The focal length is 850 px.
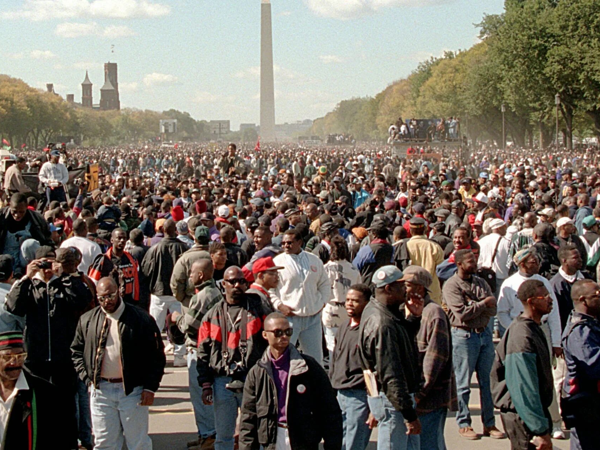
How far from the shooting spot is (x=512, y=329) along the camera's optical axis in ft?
17.4

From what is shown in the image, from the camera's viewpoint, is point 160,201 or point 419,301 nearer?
point 419,301

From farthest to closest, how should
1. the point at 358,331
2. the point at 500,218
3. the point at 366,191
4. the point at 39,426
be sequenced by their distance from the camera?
the point at 366,191 > the point at 500,218 > the point at 358,331 > the point at 39,426

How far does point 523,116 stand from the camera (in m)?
69.8

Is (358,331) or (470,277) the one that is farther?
(470,277)

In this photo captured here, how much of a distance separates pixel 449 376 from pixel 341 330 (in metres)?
0.78

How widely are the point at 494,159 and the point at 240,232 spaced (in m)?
30.0

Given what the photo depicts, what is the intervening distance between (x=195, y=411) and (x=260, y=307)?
1452 mm

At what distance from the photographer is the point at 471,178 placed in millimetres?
19167

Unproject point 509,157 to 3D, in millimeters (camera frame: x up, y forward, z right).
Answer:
(3365, 42741, 10379)

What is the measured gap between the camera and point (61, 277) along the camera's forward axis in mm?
6548

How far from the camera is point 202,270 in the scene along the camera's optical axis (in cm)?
677

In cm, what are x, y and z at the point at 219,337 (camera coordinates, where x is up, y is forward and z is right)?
(-81, 615, -58)

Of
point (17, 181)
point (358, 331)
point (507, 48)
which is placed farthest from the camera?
point (507, 48)

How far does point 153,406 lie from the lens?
27.7 feet

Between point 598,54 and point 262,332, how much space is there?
46.4 meters

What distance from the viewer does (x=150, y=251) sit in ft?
29.8

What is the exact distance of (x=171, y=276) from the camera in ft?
27.7

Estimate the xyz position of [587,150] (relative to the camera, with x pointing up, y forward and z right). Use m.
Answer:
(3.84, 44.51, 14.81)

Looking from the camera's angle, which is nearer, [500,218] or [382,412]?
[382,412]

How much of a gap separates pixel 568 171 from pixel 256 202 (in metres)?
8.93

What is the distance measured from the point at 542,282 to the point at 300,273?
2641 millimetres

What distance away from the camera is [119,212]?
12.3 m
